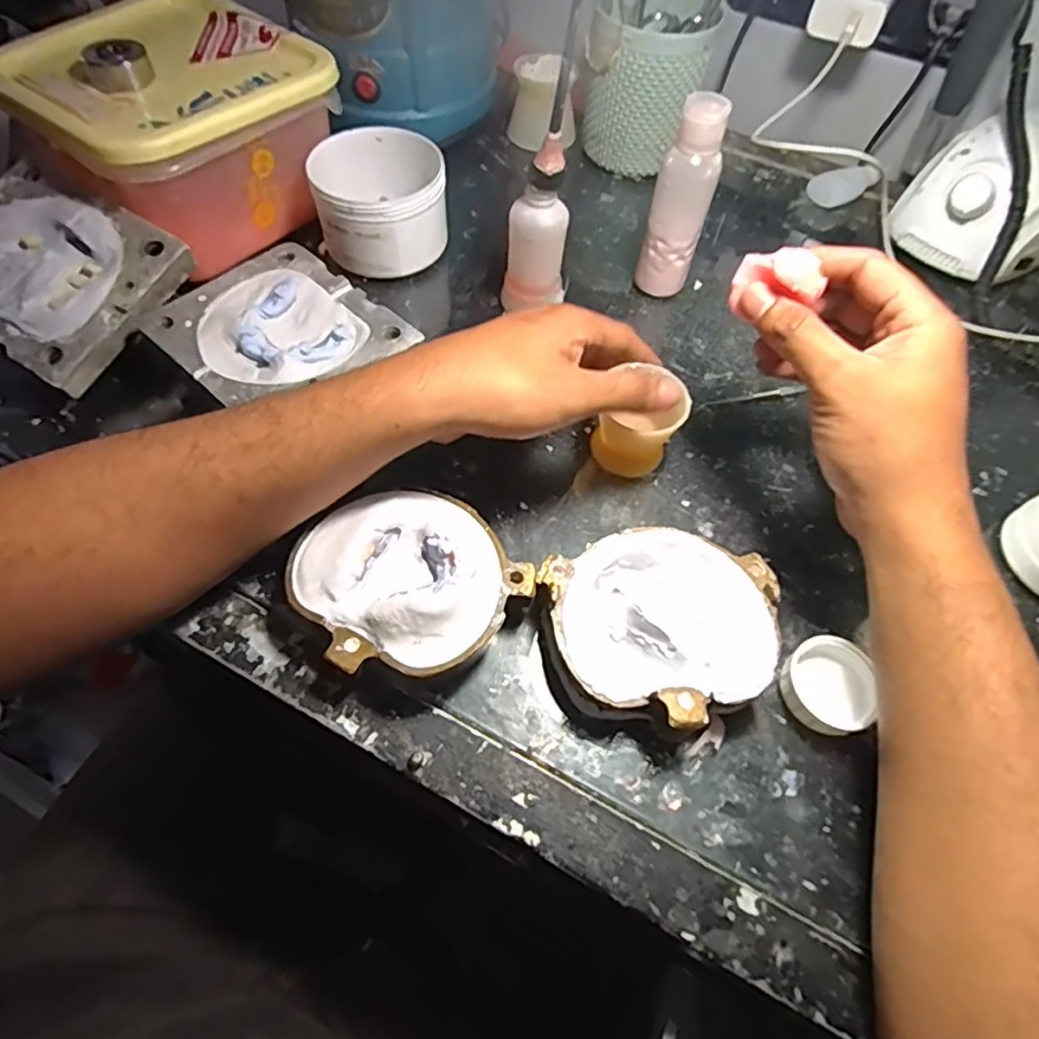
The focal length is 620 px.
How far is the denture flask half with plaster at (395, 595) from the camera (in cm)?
31.1
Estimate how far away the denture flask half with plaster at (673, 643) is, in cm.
31.0
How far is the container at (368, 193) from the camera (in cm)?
44.9
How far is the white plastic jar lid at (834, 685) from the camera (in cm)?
30.8
